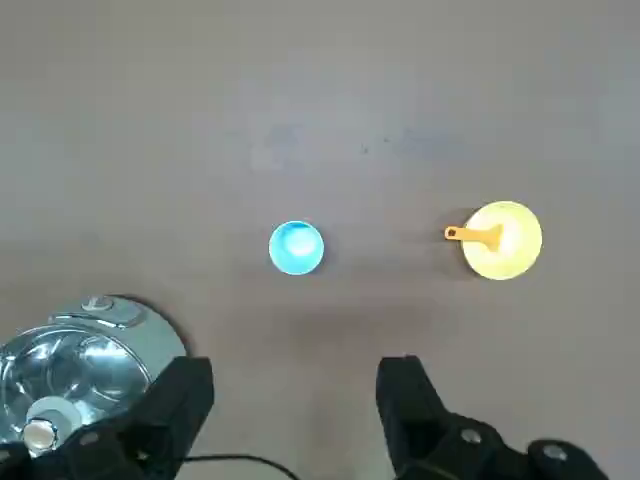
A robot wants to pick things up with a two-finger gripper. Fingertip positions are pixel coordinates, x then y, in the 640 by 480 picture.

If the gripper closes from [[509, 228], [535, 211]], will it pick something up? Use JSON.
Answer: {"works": true}

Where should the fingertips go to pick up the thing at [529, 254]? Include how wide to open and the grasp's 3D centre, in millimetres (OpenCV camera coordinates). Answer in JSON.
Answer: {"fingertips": [[486, 252], [505, 198]], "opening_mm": 90, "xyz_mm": [274, -29, 611]}

